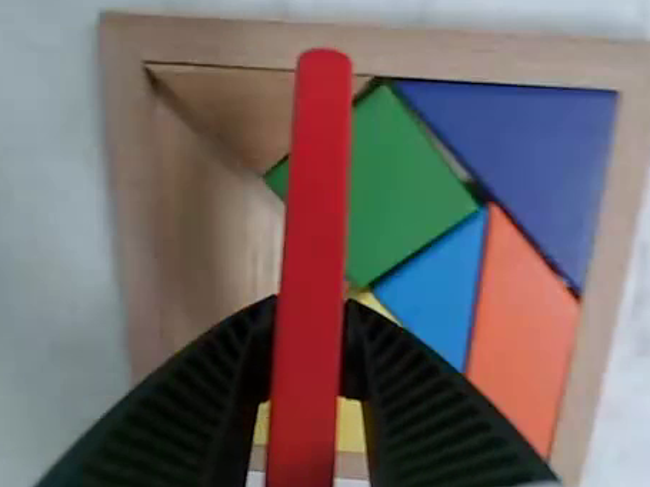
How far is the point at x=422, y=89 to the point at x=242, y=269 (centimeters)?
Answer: roughly 6.7cm
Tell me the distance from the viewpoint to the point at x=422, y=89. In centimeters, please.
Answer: roughly 15.0cm
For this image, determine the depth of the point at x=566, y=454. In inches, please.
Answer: roughly 7.4in
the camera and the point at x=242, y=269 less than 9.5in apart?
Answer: yep
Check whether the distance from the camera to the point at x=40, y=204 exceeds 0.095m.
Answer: yep
